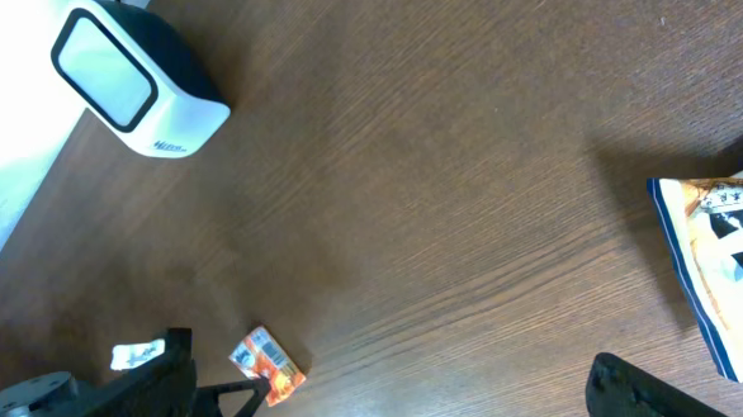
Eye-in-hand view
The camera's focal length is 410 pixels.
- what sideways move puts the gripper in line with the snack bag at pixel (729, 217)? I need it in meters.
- Maybe 0.177 meters to the right.
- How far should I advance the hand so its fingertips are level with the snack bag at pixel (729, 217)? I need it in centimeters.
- I'd say 12.4 centimeters.
